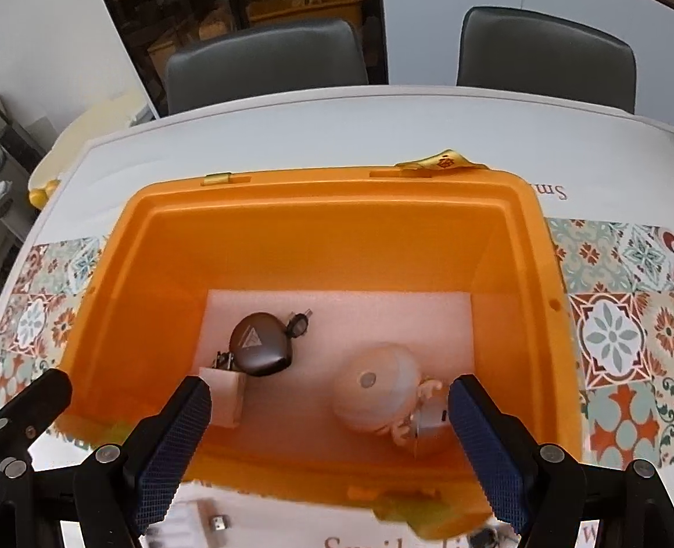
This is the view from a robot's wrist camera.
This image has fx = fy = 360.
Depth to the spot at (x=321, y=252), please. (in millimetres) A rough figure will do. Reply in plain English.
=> The depth of the spot at (x=321, y=252) is 281 mm.
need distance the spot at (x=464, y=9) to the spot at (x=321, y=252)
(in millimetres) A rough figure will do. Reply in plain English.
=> From the spot at (x=464, y=9) to the spot at (x=321, y=252) it is 905 mm.
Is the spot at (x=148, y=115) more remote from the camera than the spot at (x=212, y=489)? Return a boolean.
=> True
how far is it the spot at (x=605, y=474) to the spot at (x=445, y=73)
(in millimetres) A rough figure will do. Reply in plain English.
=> From the spot at (x=605, y=474) to the spot at (x=445, y=73) it is 1088 mm.
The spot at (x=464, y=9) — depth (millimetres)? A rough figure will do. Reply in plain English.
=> Measured from the camera, the spot at (x=464, y=9) is 730 mm away.
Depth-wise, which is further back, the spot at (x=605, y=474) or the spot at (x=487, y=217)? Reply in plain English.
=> Comparing how far the spot at (x=605, y=474) and the spot at (x=487, y=217) are from the camera, the farther is the spot at (x=487, y=217).
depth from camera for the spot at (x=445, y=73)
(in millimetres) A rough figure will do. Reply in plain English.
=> The picture puts the spot at (x=445, y=73) at a depth of 904 mm.
